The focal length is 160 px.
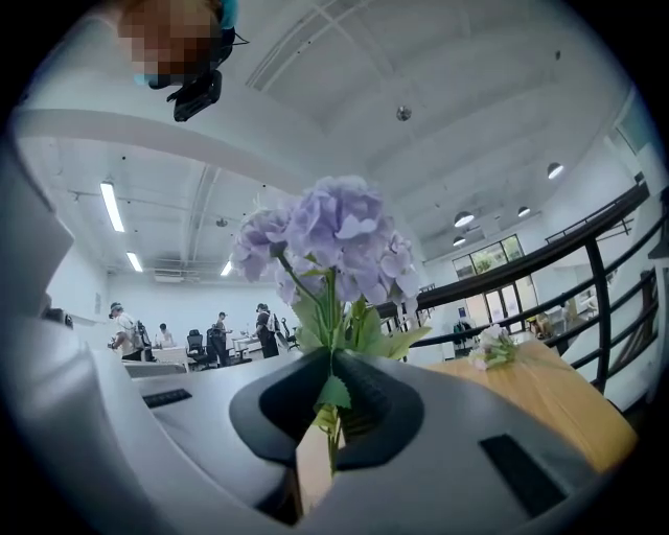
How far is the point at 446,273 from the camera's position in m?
5.022

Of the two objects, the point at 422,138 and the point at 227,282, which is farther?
the point at 227,282

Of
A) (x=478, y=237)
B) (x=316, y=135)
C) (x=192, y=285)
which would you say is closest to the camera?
(x=316, y=135)

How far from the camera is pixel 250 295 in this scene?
16.538 feet

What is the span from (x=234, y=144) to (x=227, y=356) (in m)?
2.771

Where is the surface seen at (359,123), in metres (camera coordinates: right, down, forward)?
(0.372, -2.127, 1.838)

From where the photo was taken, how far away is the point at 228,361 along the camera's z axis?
2009mm

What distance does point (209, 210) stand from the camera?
257.9 centimetres

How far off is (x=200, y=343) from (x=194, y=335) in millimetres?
262

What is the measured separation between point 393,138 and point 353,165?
884 millimetres

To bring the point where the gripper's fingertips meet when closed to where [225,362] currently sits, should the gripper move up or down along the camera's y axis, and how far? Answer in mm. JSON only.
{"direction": "down", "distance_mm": 1430}

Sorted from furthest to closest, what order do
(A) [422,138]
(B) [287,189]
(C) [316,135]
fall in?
(A) [422,138]
(C) [316,135]
(B) [287,189]

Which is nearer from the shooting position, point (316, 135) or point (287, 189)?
point (287, 189)

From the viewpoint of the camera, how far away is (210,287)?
4228 millimetres

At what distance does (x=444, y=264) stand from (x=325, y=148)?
5.621m

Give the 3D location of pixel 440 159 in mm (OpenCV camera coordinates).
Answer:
(2315, -2356, 2640)

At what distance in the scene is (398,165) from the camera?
9.067 ft

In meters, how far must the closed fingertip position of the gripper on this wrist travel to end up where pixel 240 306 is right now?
5.655

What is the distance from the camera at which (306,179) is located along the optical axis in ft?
3.947

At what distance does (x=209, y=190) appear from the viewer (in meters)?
2.033

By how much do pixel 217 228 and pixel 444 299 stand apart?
13.887ft

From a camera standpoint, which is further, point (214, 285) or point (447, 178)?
point (214, 285)

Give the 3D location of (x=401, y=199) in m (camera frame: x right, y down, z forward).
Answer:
(1.830, -1.850, 3.860)

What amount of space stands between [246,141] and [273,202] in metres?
2.237

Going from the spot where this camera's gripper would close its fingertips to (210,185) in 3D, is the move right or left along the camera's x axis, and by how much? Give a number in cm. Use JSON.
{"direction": "left", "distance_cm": 195.0}

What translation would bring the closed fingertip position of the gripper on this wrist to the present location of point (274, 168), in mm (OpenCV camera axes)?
(-419, -764, 879)

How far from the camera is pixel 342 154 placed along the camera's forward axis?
2093 mm
